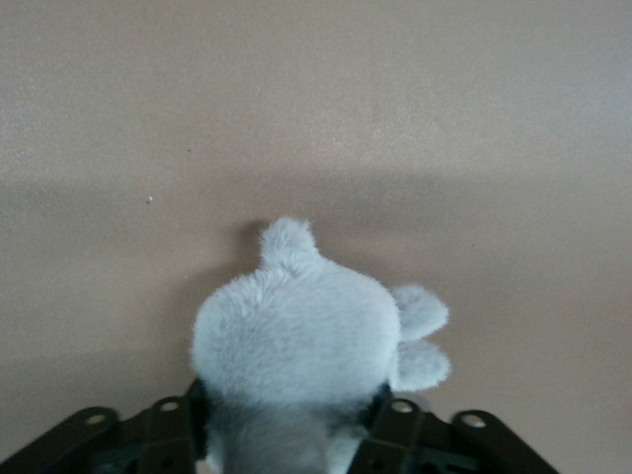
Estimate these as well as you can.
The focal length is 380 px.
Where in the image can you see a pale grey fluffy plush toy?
(296, 341)
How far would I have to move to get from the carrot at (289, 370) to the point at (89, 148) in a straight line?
not found
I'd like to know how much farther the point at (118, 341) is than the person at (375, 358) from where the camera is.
not in this picture
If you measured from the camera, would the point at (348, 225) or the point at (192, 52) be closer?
the point at (192, 52)
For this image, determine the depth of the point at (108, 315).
~6.1 inches
